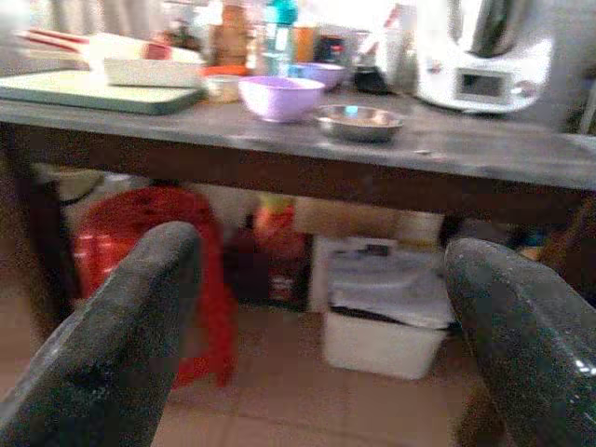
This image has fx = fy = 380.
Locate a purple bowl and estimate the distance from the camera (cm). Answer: <279, 95>, 59.6 cm
